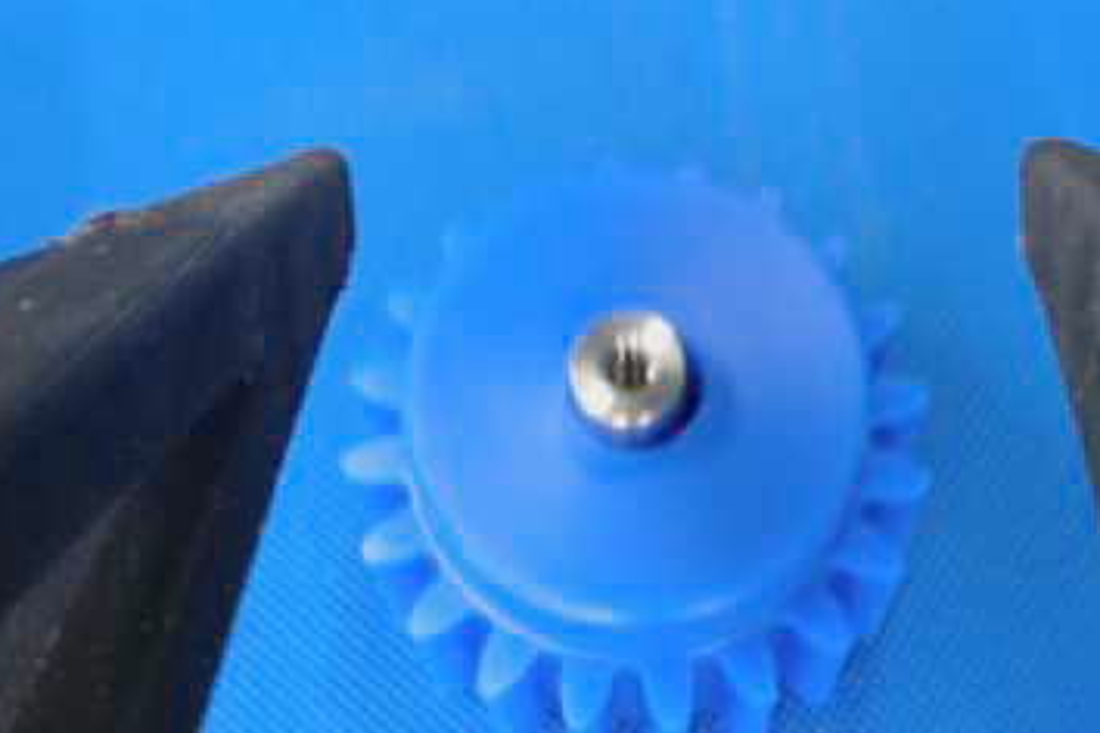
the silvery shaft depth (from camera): 204 mm
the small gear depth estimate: 202 mm
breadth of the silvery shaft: 12 mm
